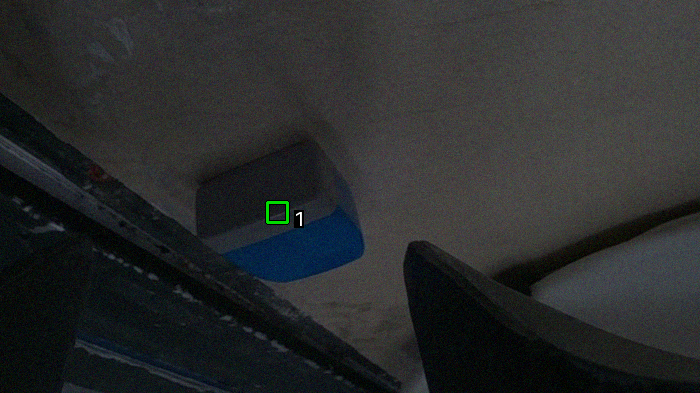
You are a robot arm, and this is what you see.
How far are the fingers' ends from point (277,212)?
15 mm.

